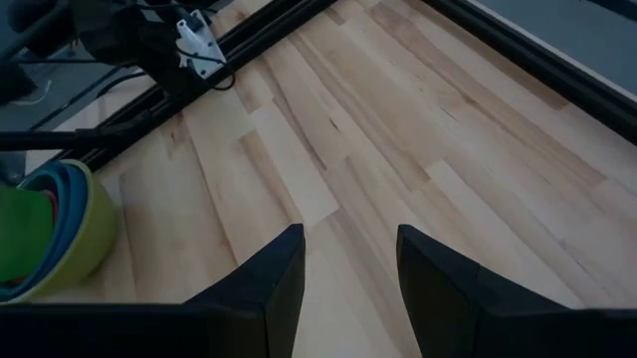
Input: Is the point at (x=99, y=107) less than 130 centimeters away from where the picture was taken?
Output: yes
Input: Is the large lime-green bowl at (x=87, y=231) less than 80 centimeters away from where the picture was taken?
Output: yes
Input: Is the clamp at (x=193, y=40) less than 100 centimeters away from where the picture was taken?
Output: yes
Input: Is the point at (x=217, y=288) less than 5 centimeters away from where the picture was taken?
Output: no
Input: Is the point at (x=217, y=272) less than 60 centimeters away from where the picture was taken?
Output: yes
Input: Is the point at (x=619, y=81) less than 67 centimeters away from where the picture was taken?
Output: yes
